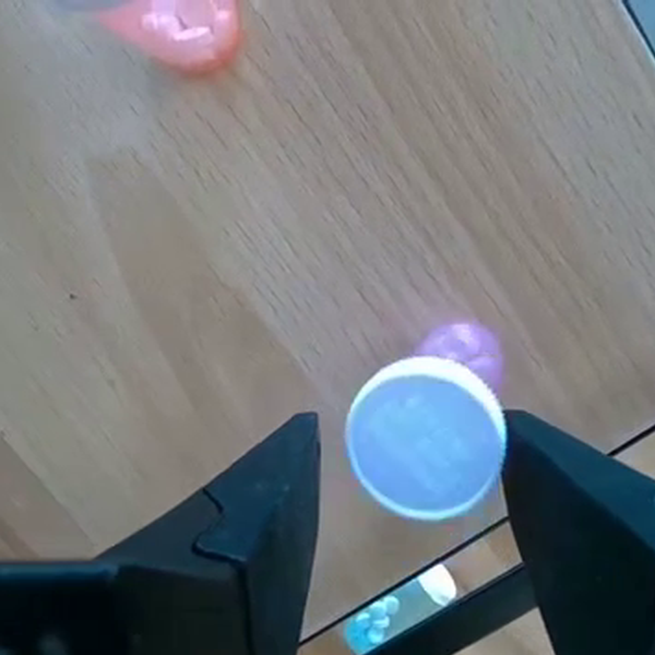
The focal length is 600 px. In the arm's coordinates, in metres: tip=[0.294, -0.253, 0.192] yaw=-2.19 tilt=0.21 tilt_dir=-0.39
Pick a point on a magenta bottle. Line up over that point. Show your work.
Magenta bottle: pixel (428, 438)
Where the gripper would land: (420, 434)
Offset right in the image ≈ 0.000 m
Offset up in the image ≈ 0.005 m
Image right, in the arm's axes = (cos(yaw), sin(yaw)) = (cos(-2.19), sin(-2.19)) = (-0.580, -0.814)
Image up, in the arm's axes = (-sin(yaw), cos(yaw)) = (0.814, -0.580)
Move = offset right × image right + offset up × image up = 0.000 × (-0.580, -0.814) + 0.005 × (0.814, -0.580) = (0.004, -0.003) m
Target = tip + move = (0.294, -0.253) + (0.004, -0.003) = (0.298, -0.256) m
Length of the move = √(0.004² + (-0.003)²) = 0.005 m
Lined up already (within 0.02 m)? 0.005 < 0.02, so yes
